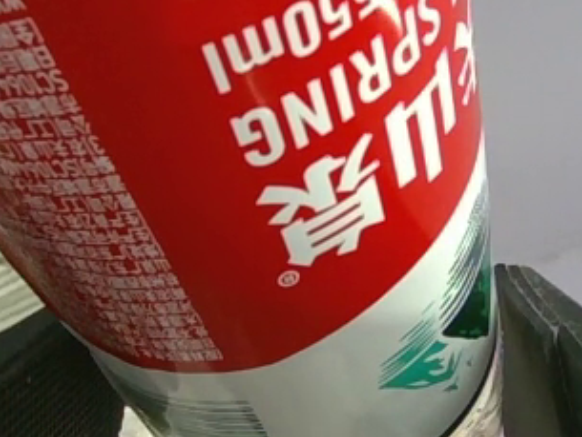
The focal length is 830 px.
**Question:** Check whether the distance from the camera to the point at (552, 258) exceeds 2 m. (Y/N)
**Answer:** N

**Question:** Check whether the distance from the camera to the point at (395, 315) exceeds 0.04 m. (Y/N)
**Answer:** Y

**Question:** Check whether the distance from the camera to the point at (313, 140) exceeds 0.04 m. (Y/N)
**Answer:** Y

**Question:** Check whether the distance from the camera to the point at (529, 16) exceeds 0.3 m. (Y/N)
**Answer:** Y

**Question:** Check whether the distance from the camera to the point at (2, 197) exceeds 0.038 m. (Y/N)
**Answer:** Y

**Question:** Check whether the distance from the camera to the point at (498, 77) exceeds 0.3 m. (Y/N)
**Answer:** Y

